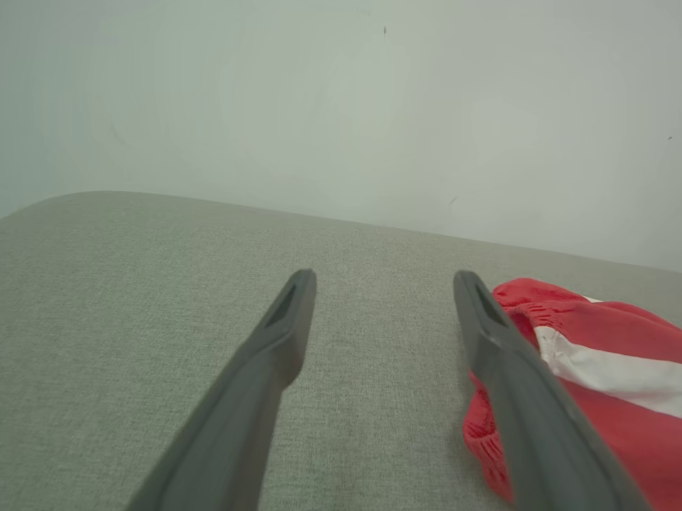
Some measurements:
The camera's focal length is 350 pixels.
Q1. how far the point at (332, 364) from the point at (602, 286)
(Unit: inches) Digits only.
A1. 14.9

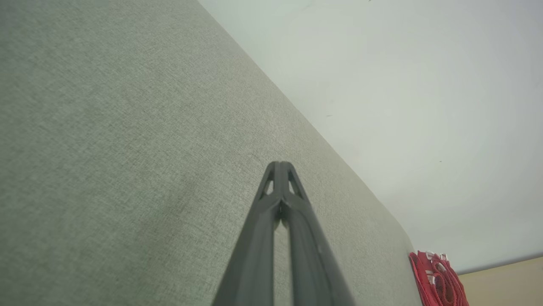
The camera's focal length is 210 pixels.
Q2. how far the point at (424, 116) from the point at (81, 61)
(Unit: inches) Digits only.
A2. 29.9

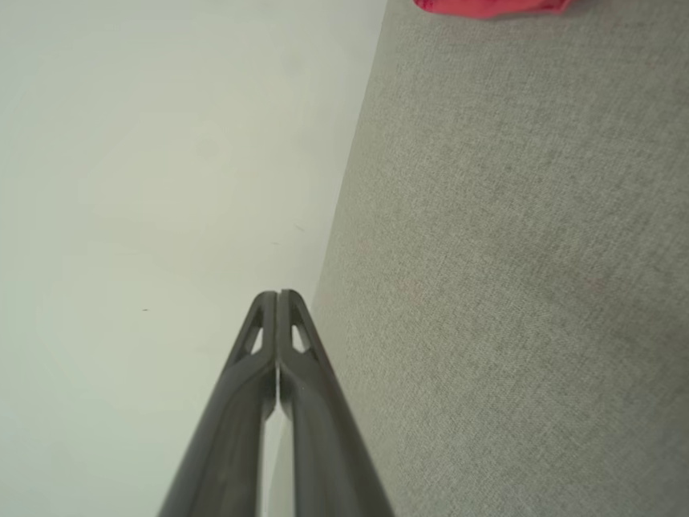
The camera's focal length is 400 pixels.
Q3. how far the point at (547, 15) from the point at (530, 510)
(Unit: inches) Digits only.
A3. 8.6

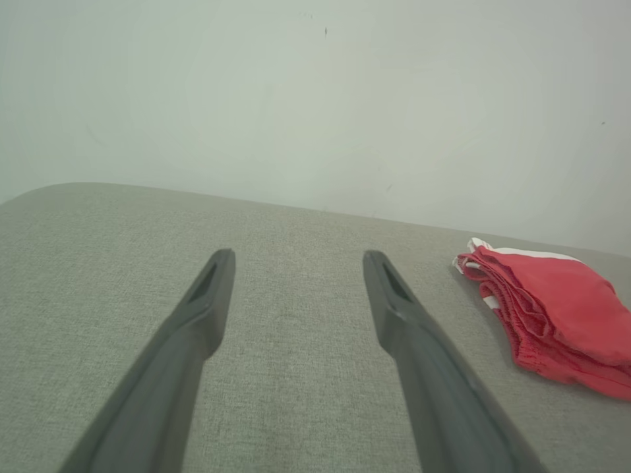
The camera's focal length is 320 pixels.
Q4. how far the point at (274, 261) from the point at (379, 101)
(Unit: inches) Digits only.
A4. 16.4

